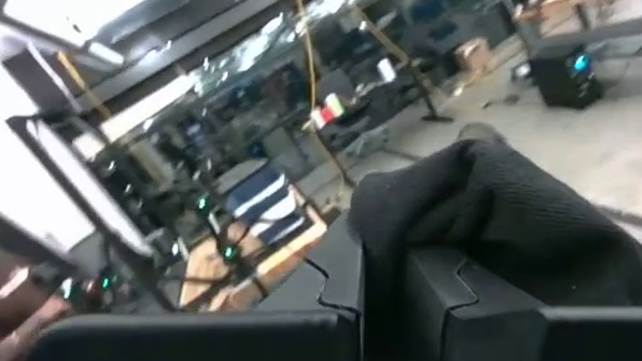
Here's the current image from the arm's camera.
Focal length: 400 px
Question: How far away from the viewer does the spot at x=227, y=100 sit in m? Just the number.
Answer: 4.29

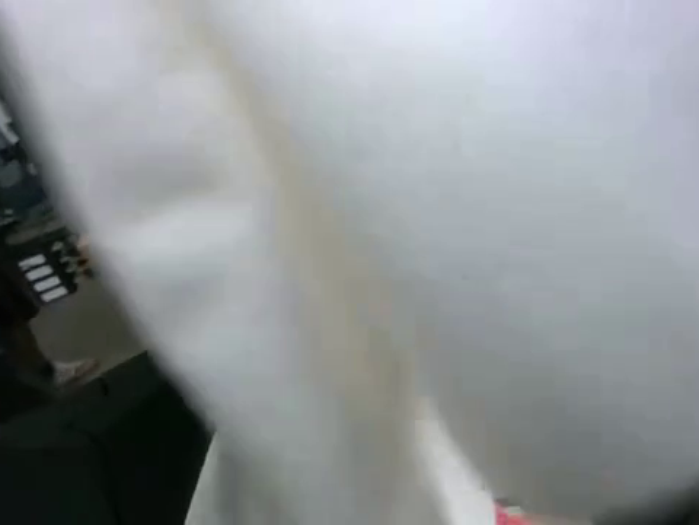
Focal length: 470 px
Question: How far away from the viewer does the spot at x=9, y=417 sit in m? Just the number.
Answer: 0.47

